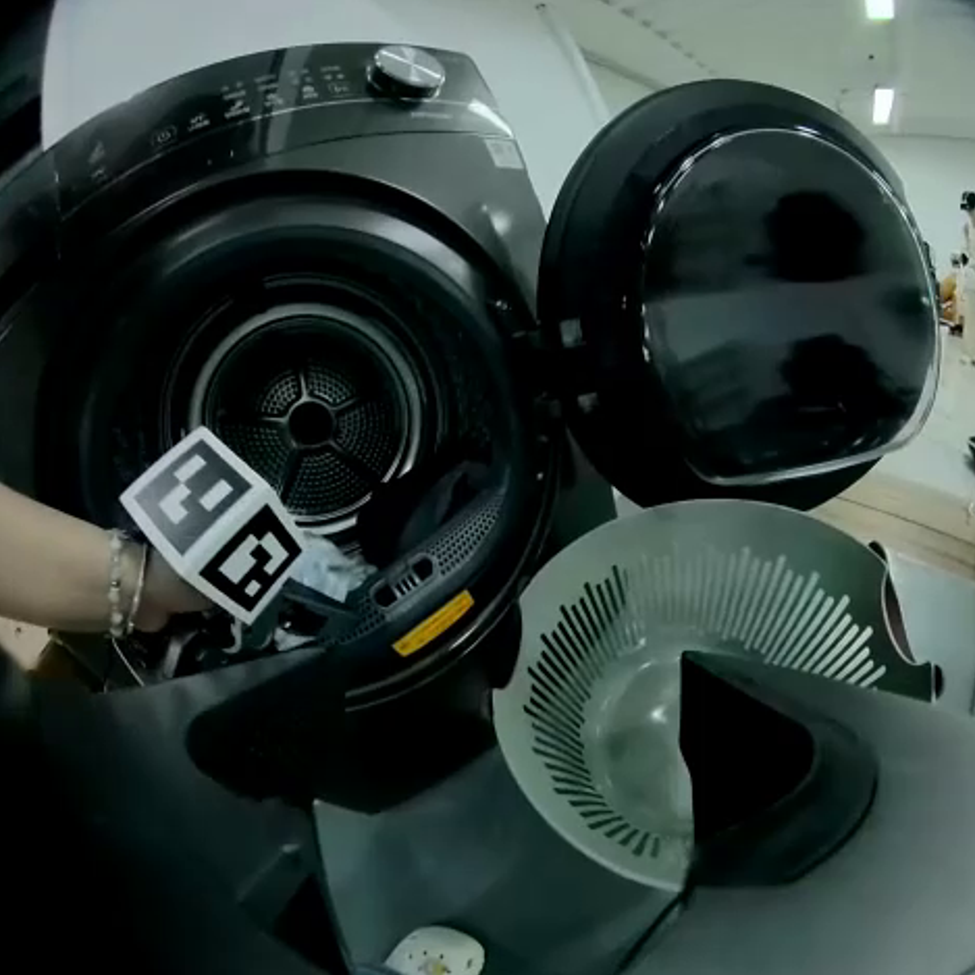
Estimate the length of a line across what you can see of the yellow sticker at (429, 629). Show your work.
True size ~ 10.3 cm
Opposite edges: (397, 654), (471, 597)
Size in pixels = sqrt((471 - 397)**2 + (654 - 597)**2) = 93 px
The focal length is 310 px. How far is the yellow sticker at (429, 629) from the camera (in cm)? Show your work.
Distance from the camera = focal length * true size / size in pixels = 310 * 10.3 / 93 = 34.3 cm
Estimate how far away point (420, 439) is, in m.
0.694
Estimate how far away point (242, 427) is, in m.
0.508
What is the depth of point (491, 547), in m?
0.349
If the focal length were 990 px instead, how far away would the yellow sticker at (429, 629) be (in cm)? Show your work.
Distance from the camera = focal length * true size / size in pixels = 990 * 10.3 / 93 = 109.6 cm
